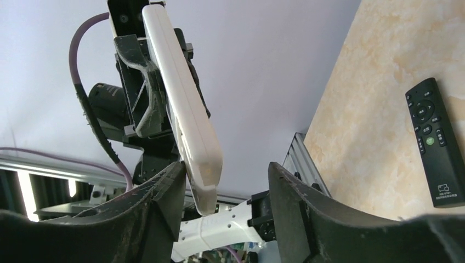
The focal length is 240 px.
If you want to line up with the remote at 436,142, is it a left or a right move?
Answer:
Right.
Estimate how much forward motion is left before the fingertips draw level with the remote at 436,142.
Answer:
0.080 metres from the fingertips.
